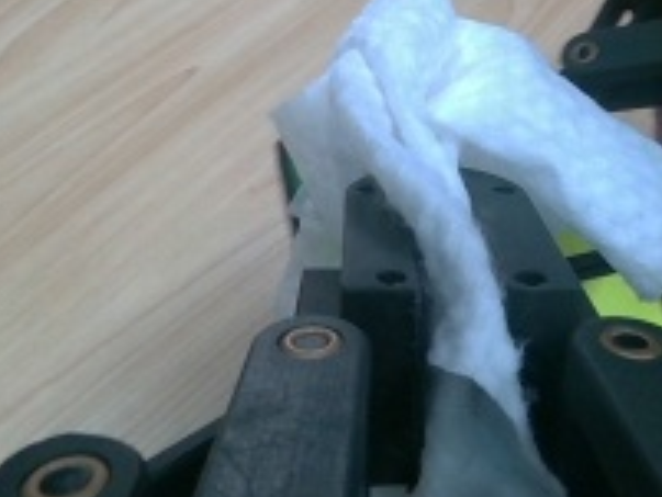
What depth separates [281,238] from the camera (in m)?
0.23

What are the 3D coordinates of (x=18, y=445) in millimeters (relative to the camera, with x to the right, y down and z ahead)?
(-84, 53, 199)

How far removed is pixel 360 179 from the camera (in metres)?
0.10

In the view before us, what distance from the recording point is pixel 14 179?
0.24 metres

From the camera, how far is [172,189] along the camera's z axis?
24.1cm

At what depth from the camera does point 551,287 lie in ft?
0.25

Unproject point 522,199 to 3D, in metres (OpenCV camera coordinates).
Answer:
(0.026, -0.007, 0.095)

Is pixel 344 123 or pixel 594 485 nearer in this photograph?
pixel 594 485

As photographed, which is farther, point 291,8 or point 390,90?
point 291,8

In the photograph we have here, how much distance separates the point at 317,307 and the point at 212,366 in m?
0.13

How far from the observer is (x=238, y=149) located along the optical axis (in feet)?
0.82

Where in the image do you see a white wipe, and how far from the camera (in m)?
(489, 123), 0.101 m

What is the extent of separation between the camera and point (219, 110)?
0.848ft

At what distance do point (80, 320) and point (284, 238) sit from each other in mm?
66

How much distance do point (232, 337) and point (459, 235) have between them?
5.42 inches

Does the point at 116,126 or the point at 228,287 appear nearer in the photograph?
the point at 228,287

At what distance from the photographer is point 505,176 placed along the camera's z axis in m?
0.10

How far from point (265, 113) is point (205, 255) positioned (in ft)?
0.20
